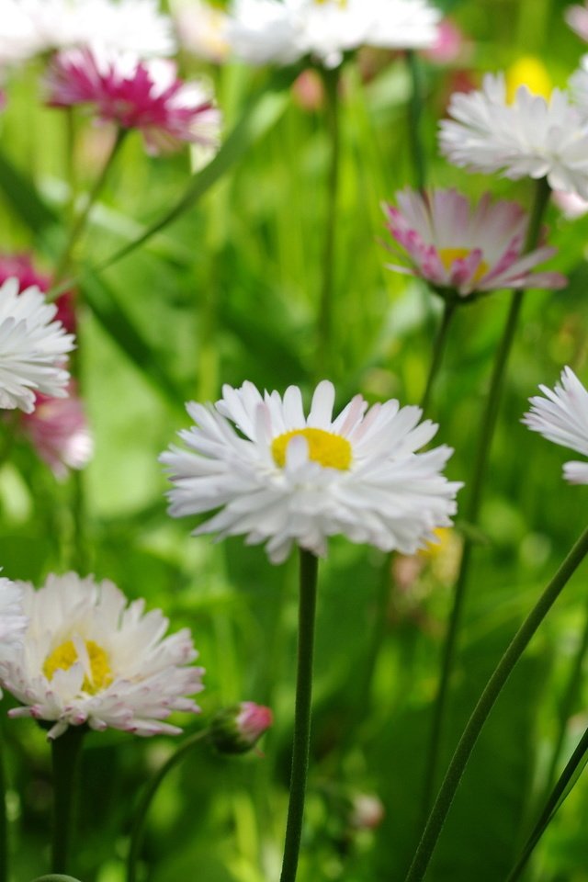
Distance between the yellow disc floret located at (x=317, y=448) and the white daisy flower located at (x=311, y=471) please
(Unit: cm)
1.5
Let me know the length of the white daisy flower located at (x=311, y=471). (Unit: cm)
3.6
The curved stem located at (x=477, y=501) is how far from the camera (cm)?
30.6
